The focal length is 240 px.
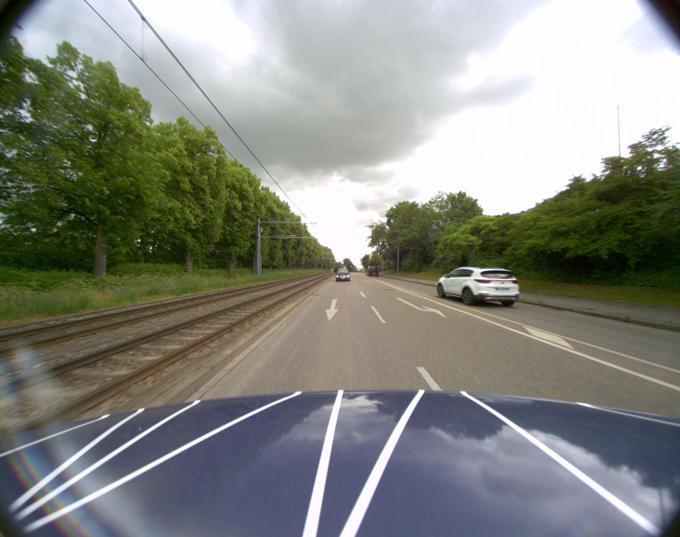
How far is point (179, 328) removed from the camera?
744 centimetres

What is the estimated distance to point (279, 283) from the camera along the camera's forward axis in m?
29.3

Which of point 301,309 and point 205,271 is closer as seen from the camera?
point 301,309

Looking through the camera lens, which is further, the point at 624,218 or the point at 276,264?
the point at 276,264

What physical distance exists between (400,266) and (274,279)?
3385cm

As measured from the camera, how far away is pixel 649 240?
9.85 meters

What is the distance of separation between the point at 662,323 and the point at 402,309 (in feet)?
22.8

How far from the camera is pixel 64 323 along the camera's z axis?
7.70 metres

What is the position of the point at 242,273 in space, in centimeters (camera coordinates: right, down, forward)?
(-1280, 29, 3102)

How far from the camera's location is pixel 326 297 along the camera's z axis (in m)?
13.8

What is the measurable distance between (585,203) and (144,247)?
25672 mm

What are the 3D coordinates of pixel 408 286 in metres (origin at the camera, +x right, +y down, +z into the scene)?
(5.69, 1.35, 20.32)

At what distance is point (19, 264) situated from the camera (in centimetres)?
1195

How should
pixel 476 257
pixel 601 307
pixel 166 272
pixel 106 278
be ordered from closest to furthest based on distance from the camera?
pixel 601 307, pixel 106 278, pixel 166 272, pixel 476 257

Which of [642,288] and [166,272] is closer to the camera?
[642,288]

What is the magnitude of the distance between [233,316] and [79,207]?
33.5 feet

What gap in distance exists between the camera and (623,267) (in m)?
11.8

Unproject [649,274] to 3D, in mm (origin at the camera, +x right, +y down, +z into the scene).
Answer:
(13356, 157, 10346)

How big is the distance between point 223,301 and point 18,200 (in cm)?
983

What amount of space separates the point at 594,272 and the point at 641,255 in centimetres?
161

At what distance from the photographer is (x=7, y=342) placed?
5.84 metres

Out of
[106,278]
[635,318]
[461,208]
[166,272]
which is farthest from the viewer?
[461,208]

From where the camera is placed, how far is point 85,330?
7.43 m
